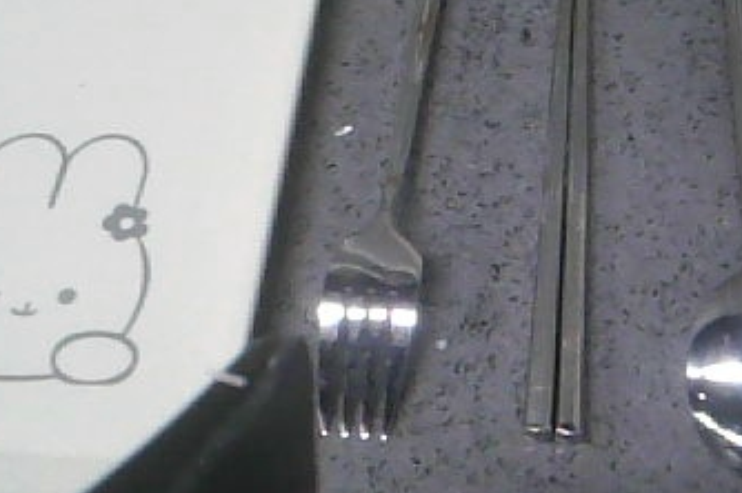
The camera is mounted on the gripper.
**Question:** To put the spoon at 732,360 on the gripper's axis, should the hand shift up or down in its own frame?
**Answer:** down

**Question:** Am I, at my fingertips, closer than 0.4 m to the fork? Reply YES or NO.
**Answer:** YES

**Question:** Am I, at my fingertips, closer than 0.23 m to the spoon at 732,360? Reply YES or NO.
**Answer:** YES

